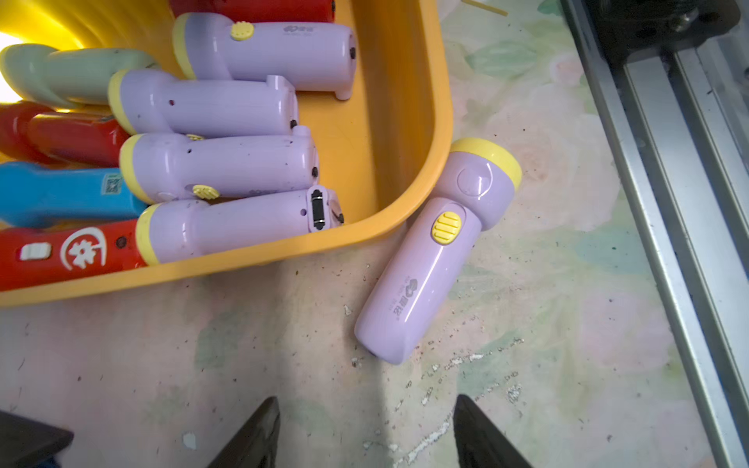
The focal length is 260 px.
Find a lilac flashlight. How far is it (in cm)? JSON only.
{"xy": [472, 195], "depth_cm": 13.6}
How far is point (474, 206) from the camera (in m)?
0.138
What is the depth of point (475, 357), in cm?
15.7
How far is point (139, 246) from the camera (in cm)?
14.8
